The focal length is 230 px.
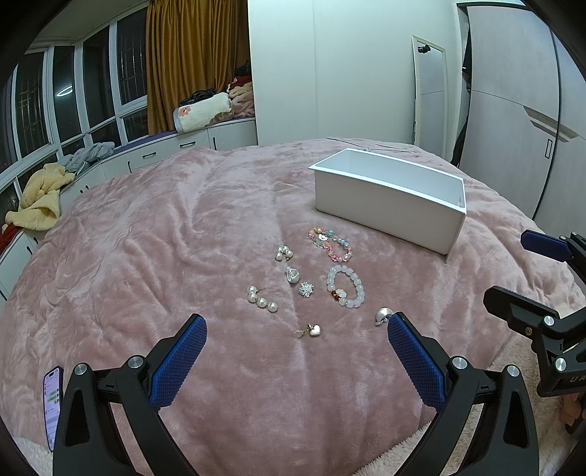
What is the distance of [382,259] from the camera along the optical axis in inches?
13.50

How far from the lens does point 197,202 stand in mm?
474

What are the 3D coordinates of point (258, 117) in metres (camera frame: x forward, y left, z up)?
(1.194, 0.229, 0.830)

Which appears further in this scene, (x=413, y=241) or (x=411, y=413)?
(x=413, y=241)

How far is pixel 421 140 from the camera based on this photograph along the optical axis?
147.0 cm

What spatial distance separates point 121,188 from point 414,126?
191.8 cm

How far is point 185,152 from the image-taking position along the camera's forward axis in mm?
685

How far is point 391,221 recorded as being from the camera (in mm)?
374

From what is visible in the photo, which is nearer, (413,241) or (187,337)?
(187,337)

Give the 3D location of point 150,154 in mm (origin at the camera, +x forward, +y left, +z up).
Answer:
(1439, 1185, 803)

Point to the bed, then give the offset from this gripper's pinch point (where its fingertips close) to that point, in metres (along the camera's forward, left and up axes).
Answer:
(147, 227), offset (0.223, 0.277, 0.082)

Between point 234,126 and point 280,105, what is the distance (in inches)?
18.50

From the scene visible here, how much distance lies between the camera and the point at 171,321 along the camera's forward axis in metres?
0.251

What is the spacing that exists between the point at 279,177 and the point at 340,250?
0.326 m

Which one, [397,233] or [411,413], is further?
[397,233]

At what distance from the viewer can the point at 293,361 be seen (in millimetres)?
221

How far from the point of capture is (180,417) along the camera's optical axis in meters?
0.157

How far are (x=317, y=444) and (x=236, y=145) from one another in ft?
5.879
